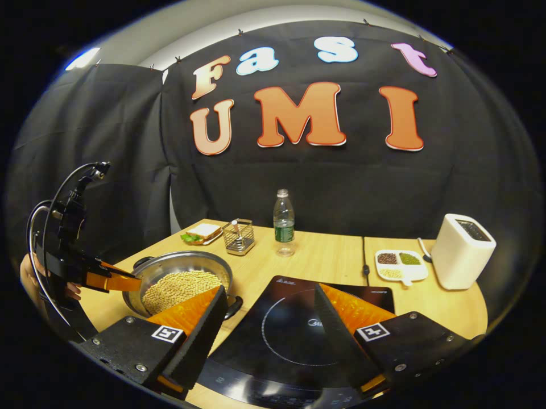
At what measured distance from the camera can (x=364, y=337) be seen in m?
0.054

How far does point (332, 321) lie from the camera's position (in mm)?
84

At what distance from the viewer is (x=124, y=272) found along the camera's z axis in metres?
0.254

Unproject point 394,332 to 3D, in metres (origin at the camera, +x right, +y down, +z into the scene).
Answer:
(0.056, 0.063, 0.051)

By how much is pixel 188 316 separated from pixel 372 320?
10.5cm

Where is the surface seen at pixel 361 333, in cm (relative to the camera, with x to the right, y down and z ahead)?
(4.1, 6.4, 5.7)

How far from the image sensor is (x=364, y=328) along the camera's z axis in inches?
2.37

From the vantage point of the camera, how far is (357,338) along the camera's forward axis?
5.7 centimetres

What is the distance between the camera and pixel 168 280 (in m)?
0.370

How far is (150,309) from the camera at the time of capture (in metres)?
0.262

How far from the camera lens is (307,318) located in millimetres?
265

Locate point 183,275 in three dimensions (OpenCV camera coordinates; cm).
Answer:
(-22.3, 19.5, 39.6)

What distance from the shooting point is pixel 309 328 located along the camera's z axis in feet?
0.793
